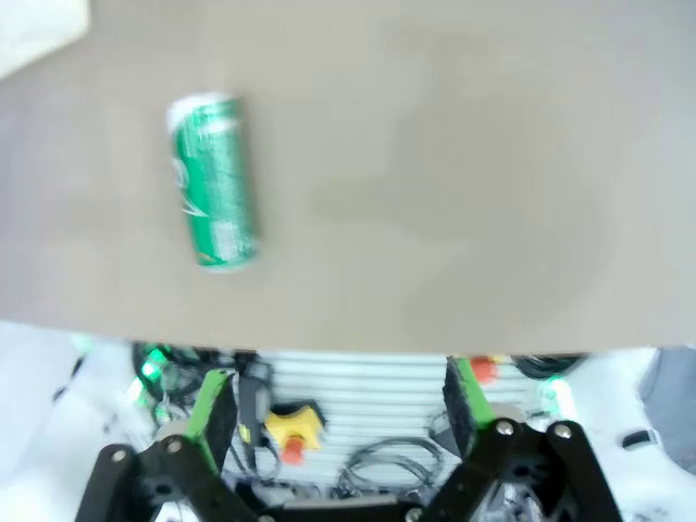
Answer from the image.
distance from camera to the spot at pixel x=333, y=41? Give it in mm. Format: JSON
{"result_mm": 258}
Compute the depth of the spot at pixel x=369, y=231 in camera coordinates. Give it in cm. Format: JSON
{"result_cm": 33.3}
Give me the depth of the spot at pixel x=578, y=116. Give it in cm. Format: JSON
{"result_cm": 26.2}
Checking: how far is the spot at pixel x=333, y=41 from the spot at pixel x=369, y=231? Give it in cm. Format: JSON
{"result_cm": 15.9}
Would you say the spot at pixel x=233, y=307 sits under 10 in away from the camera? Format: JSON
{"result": false}
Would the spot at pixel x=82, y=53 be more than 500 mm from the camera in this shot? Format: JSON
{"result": false}
